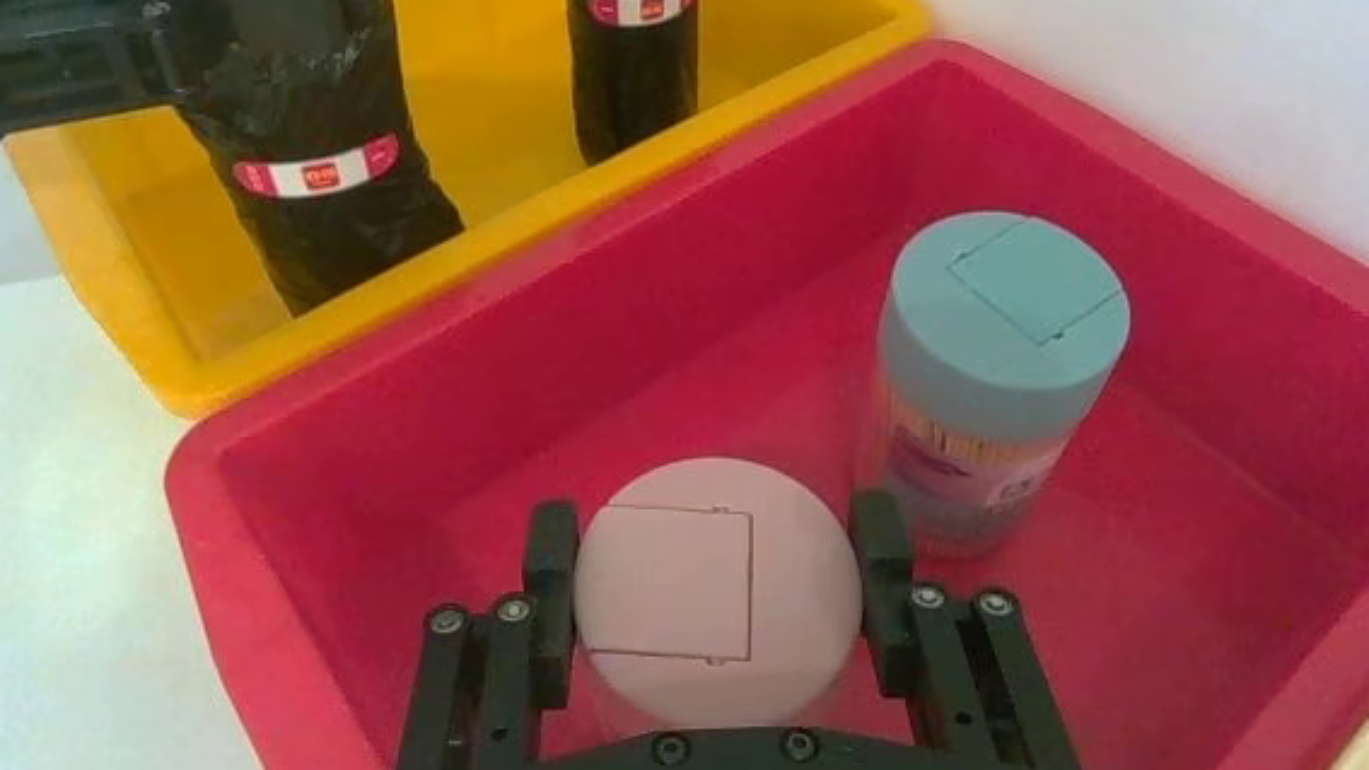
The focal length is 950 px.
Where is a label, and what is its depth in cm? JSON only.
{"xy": [331, 175], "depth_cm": 21.7}
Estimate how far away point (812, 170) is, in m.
0.26
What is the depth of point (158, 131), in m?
0.32
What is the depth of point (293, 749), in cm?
15.4
